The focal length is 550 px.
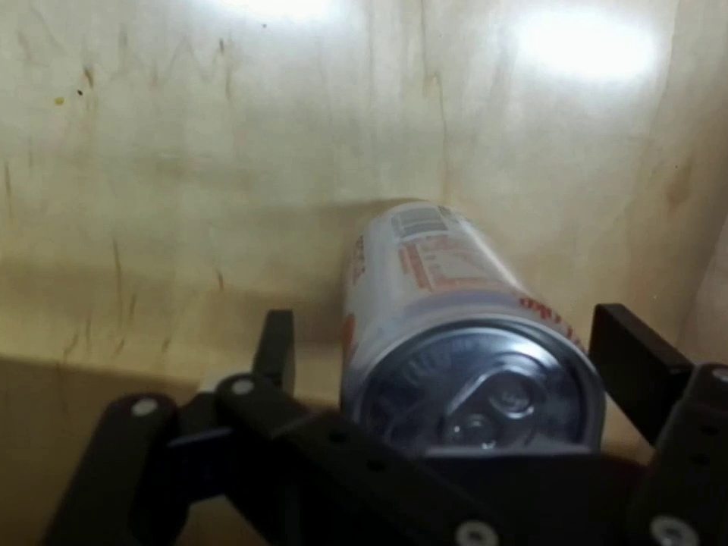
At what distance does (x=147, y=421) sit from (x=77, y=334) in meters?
0.144

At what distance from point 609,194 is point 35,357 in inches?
9.34

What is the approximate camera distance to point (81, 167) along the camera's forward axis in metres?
0.200

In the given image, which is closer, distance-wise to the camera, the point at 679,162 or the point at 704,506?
the point at 704,506

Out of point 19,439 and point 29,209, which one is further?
point 19,439

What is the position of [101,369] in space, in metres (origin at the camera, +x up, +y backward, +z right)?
(-0.040, -0.227, -0.109)

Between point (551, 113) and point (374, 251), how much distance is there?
0.083 m

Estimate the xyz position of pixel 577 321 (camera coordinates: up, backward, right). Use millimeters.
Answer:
(-19, -228, 86)

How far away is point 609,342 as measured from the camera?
153 millimetres

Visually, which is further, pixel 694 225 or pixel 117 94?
pixel 694 225

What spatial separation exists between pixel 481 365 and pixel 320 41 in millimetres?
126

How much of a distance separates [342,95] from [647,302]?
145 mm

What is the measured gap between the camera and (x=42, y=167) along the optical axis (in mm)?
200

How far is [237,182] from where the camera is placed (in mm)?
204

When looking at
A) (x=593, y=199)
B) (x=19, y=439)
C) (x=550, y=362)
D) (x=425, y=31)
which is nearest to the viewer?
(x=550, y=362)

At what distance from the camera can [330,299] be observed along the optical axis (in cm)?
22.0

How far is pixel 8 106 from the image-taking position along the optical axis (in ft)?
0.632

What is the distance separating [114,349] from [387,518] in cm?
18.4

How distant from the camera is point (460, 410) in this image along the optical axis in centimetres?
12.9

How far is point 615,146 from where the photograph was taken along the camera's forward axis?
20.6cm

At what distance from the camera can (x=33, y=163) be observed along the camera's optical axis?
199mm

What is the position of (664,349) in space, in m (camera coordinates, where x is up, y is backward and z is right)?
(-0.018, -0.135, 0.071)

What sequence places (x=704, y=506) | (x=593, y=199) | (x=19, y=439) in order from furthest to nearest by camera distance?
(x=19, y=439), (x=593, y=199), (x=704, y=506)
